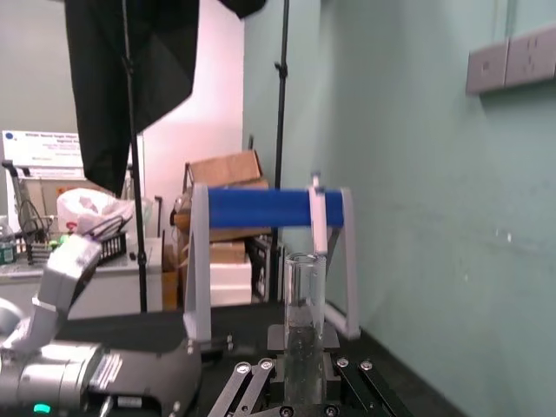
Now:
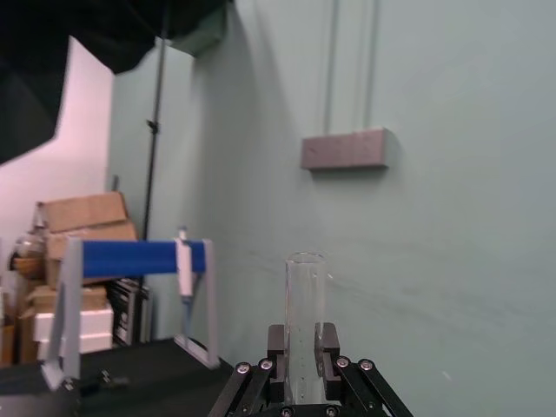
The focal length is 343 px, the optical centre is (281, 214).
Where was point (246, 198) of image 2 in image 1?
[388, 143]
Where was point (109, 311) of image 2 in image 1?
[249, 265]
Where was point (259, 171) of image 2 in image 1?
[405, 108]
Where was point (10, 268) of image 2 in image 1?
[171, 224]
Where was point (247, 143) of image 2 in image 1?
[388, 76]
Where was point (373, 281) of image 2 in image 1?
out of view
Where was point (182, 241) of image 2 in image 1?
[316, 188]
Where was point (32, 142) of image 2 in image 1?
[172, 101]
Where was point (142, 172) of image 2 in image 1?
[274, 129]
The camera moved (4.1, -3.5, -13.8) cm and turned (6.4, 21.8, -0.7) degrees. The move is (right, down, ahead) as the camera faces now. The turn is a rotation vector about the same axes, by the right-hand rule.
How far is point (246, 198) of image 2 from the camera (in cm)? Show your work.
Same point in image 1: (388, 143)
Lens distortion: small
Corrected for the turn = (388, 143) rotated by (-6.4, -21.8, 0.7) degrees = (254, 185)
Shift in y = 185 - 198 = -13 px
Pixels from centre = 185 - 214 = -29 px
Depth = (focal length × move down - pixels from centre × move ahead) / shift = (343 × (-3.5) - (-29) × (-13.8)) / (-13) = (-1200.5 - 400.2) / (-13) = -1600.7 / (-13) = 123.1 cm
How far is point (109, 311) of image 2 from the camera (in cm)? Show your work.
Same point in image 1: (249, 265)
Lens distortion: small
Corrected for the turn = (249, 265) rotated by (-6.4, -21.8, 0.7) degrees = (101, 313)
Shift in x = 101 - 109 = -8 px, too small to triangulate
Depth ≈ 167.8 cm
